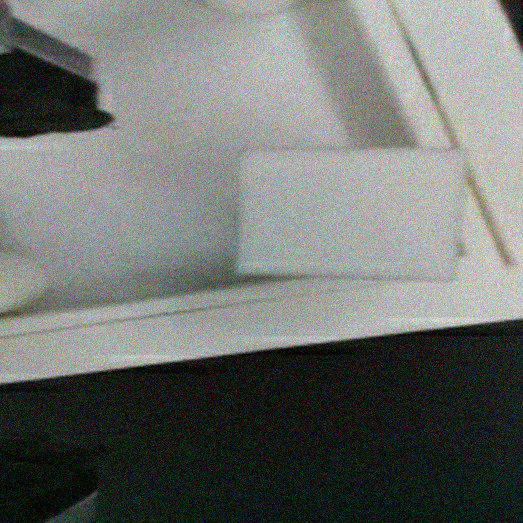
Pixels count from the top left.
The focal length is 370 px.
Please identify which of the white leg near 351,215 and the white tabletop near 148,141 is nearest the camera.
the white leg

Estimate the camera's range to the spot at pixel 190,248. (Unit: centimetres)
18.5 centimeters

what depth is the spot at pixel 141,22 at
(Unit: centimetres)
17.7 centimeters

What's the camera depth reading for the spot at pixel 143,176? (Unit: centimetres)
18.4 centimeters

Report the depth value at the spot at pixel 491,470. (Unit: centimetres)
17.9 centimeters

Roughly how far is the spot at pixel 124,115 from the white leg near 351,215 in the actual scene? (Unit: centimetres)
12.4 centimeters

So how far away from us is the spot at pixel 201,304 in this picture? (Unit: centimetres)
16.0 centimeters

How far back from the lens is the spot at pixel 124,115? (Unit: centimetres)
18.2 centimeters

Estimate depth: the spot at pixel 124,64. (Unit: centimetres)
18.0 centimeters

